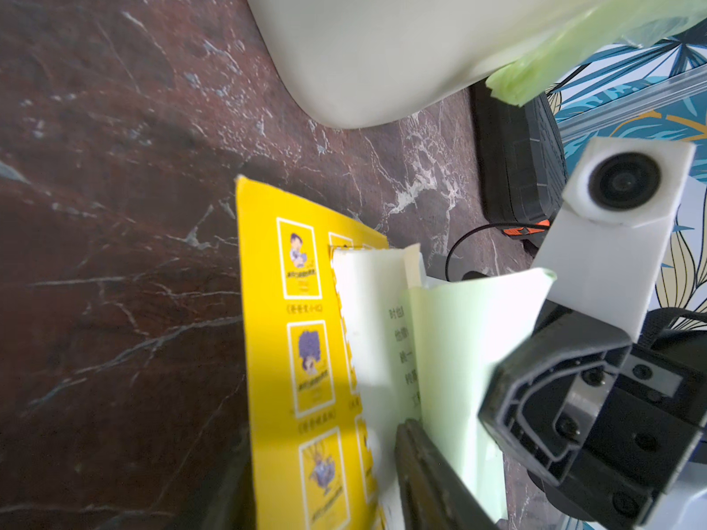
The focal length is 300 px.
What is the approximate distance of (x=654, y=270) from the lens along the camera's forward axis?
0.137 m

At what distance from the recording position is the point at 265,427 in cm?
6.4

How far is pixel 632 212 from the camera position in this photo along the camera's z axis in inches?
5.26

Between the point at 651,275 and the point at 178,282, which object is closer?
the point at 178,282

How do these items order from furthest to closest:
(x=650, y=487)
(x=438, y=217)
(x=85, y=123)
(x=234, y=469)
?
(x=438, y=217), (x=650, y=487), (x=85, y=123), (x=234, y=469)

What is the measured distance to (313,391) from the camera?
0.075m

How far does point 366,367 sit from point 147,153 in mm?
114

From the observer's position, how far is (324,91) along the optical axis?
0.546 feet

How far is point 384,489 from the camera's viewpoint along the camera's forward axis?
89 mm

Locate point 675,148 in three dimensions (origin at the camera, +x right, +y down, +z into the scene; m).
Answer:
(0.120, -0.041, 0.123)

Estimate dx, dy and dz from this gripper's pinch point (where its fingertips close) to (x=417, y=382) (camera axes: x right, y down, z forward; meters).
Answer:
(0.030, -0.012, 0.009)

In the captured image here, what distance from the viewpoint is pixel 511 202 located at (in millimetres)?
416

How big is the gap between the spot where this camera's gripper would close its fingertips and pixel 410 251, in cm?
6.4

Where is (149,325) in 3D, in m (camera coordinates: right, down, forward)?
(-0.077, 0.021, 0.104)

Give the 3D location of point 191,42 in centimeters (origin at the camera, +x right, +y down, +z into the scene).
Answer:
(-7.7, -9.8, 13.3)

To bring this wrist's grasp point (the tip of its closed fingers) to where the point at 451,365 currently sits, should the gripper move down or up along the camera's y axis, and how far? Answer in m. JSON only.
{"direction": "up", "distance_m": 0.023}

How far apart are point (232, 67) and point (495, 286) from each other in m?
0.156

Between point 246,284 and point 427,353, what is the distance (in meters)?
0.058

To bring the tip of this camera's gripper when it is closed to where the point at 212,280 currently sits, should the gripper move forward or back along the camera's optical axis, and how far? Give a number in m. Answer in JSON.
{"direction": "forward", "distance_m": 0.030}

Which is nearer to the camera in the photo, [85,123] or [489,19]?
[85,123]

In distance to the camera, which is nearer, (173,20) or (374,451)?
(374,451)

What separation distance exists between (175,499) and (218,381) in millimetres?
39

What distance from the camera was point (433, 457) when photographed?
0.256 feet

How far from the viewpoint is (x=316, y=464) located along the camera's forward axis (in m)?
0.071

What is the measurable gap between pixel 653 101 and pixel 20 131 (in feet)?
3.156

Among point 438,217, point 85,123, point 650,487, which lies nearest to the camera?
point 85,123

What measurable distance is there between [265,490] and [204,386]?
0.071m
